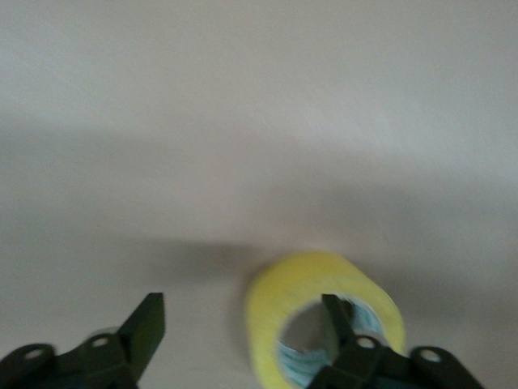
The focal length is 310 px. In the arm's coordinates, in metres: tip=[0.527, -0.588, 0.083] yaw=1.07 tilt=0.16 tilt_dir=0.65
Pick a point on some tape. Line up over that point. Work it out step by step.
Tape: pixel (290, 287)
Spot straight below the gripper: (233, 261)
Error right in the picture: about 0.034 m
Error up in the picture: about -0.002 m
Picture right, in the arm's axes = (cos(yaw), sin(yaw)) = (cos(1.07), sin(1.07)) = (0.480, 0.877)
Picture up, in the arm's axes = (-sin(yaw), cos(yaw)) = (-0.877, 0.480)
Move = error right * picture right + error up * picture up = 0.034 * (0.480, 0.877) + (-0.002) * (-0.877, 0.480) = (0.018, 0.029) m
Target = tip + move = (0.527, -0.588) + (0.018, 0.029) = (0.545, -0.559) m
Distance to move = sqrt(0.018^2 + 0.029^2) = 0.034 m
Lined up to begin with (within 0.02 m)? 0.034 >= 0.02, so no
